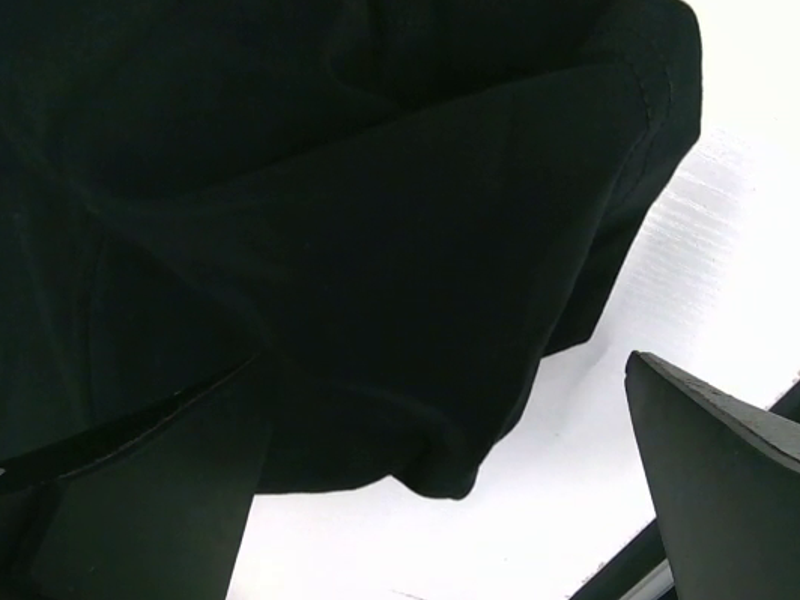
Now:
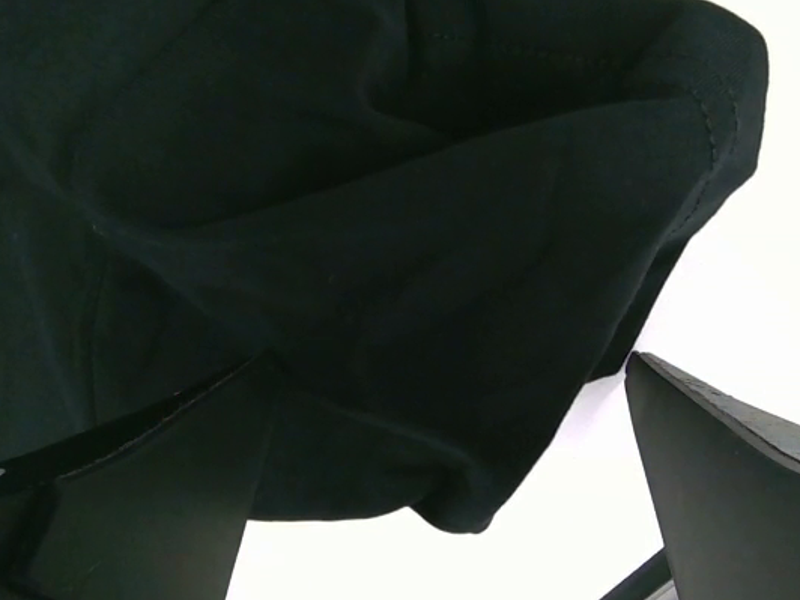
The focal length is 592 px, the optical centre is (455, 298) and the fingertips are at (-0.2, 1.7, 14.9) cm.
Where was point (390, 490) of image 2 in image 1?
[373, 461]
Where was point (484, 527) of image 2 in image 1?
[467, 492]
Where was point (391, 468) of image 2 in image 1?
[374, 438]
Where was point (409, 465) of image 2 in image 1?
[391, 434]
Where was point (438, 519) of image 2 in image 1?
[420, 486]
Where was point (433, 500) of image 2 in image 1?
[415, 467]
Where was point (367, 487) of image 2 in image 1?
[352, 459]
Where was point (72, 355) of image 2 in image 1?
[70, 329]
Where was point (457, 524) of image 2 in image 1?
[440, 490]
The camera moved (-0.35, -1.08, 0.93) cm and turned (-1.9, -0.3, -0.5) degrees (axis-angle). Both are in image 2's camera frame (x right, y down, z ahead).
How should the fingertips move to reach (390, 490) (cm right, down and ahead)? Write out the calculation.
In image 1: (373, 461)
Lens distortion: small
With the camera's turn undone = (373, 461) rotated by (1.9, 0.3, 0.5) degrees = (376, 439)
Shift in y = 439 − 490 = -51 px
Pixels from centre = 439 − 298 = 141 px
Depth = (focal length × move down − pixels from centre × move ahead) ÷ shift = (592 × (-1.08) − 141 × 0.93) ÷ (-51) = (-639.36 − 131.13) ÷ (-51) = -770.49 ÷ (-51) = 15.1 cm
Right of the camera = (x − centre x) × depth ÷ focal length = (390 − 455) × 15.1 ÷ 592 = -1.7 cm
Down from the camera = (y − centre y) × depth ÷ focal length = (490 − 298) × 15.1 ÷ 592 = 4.9 cm
Offset = (right, down, depth) − fingertips = (-1.7, 4.9, 15.1) − (-0.2, 1.7, 14.9) = (-1.5, 3.2, 0.2) cm
Is that point where the fingertips would close? no
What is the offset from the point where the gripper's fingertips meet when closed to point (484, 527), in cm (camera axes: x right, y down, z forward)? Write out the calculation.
In image 1: (467, 492)
Lens distortion: small
With the camera's turn undone = (467, 492) rotated by (1.9, 0.3, 0.5) degrees = (468, 471)
Shift in y = 471 − 527 = -56 px
Pixels from centre = 471 − 298 = 173 px
Depth = (focal length × move down − pixels from centre × move ahead) ÷ shift = (592 × (-1.08) − 173 × 0.93) ÷ (-56) = (-639.36 − 160.89) ÷ (-56) = -800.25 ÷ (-56) = 14.3 cm
Right of the camera = (x − centre x) × depth ÷ focal length = (484 − 455) × 14.3 ÷ 592 = 0.7 cm
Down from the camera = (y − centre y) × depth ÷ focal length = (527 − 298) × 14.3 ÷ 592 = 5.5 cm
Offset = (right, down, depth) − fingertips = (0.7, 5.5, 14.3) − (-0.2, 1.7, 14.9) = (0.9, 3.8, -0.6) cm
Is that point where the fingertips would close? no
